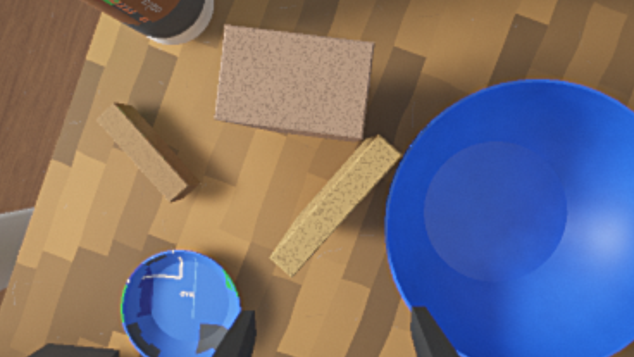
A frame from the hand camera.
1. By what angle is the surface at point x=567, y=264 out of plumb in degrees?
48°
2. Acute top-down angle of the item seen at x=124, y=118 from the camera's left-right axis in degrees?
48°
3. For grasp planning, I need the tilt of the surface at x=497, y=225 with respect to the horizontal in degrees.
0°
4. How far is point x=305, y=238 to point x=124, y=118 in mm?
159 mm
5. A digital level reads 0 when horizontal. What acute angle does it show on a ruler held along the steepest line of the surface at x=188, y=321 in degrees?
0°
